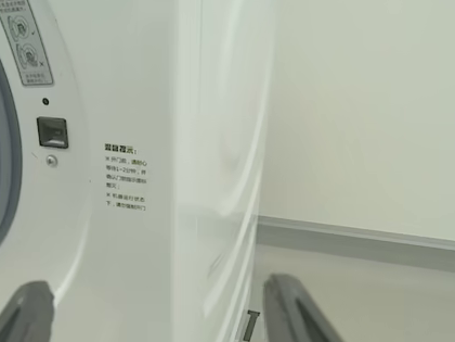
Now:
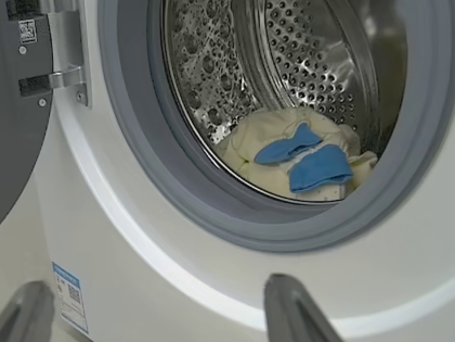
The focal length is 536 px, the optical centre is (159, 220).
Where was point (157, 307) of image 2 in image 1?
out of view
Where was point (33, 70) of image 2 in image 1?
out of view
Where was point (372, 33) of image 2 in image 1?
hidden
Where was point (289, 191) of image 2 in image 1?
out of view
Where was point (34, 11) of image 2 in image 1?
out of view
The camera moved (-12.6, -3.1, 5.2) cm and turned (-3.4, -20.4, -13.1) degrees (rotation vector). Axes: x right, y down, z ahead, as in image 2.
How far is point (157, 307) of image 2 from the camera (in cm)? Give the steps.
Match in image 1: out of view, so can't triangulate
Estimated depth ≈ 62.2 cm
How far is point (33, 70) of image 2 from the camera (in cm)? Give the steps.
Match in image 1: out of view, so can't triangulate
Estimated depth ≈ 52.1 cm
